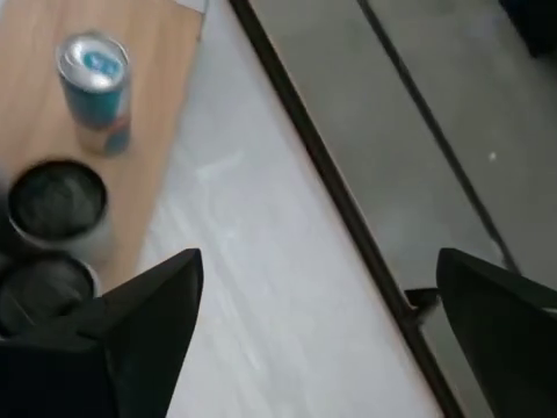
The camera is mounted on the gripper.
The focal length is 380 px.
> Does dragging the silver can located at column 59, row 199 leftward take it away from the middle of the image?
yes
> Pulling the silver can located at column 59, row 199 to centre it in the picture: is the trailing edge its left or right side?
left
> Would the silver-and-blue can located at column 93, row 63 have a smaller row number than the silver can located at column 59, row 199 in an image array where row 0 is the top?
yes
